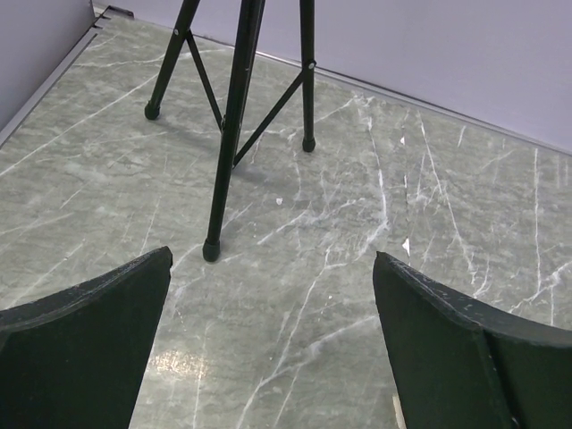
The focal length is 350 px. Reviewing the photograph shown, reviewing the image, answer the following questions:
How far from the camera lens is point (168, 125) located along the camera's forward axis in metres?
0.469

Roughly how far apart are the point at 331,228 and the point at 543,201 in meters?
0.392

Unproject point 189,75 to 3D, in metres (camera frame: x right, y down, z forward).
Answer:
(-0.144, -0.214, 0.528)

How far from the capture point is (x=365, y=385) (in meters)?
0.355

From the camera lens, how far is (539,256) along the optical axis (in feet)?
1.658

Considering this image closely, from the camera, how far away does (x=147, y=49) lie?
0.536 m

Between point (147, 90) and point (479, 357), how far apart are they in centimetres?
52.6

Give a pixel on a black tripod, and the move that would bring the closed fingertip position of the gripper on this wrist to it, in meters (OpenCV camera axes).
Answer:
(235,107), offset (-0.034, -0.105, 0.130)

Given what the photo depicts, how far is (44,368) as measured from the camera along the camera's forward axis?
0.072 meters

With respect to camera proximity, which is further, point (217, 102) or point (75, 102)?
point (217, 102)

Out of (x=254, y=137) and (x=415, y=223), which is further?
(x=415, y=223)

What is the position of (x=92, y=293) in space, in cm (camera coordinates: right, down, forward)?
(-5.2, 2.1, 9.4)

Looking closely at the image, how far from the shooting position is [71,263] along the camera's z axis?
13.71 inches

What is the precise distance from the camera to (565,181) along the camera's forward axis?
61.4 cm

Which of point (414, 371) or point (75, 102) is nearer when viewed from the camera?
point (414, 371)

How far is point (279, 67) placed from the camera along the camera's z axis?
58.9 centimetres

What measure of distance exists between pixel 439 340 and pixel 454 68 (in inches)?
24.85

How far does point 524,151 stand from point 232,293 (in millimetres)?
591
